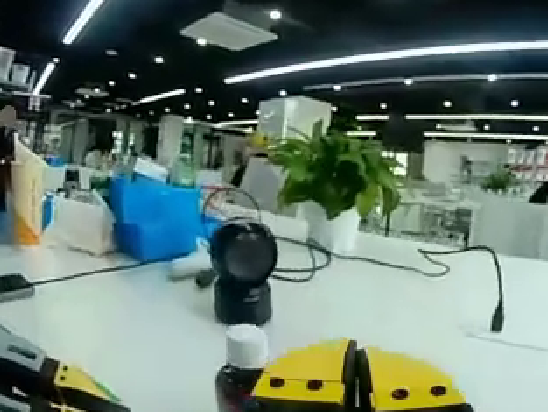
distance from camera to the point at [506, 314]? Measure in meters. 0.48
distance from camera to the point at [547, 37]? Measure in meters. 2.78
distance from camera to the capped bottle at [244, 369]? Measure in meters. 0.23
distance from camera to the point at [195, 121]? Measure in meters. 5.53
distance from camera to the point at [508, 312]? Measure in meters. 0.49
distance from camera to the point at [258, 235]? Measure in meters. 0.47
